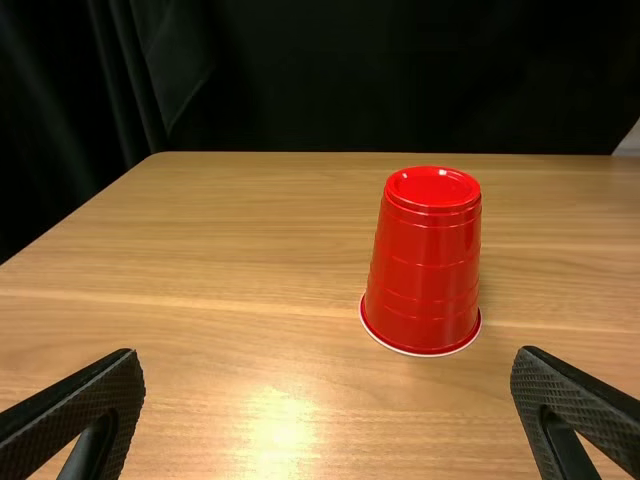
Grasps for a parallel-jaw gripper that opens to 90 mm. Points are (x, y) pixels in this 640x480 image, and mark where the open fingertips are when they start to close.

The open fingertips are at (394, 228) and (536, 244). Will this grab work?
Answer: No

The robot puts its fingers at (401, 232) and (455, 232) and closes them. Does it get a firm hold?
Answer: No

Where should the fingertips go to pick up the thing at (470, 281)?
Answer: [[361, 225], [498, 239]]

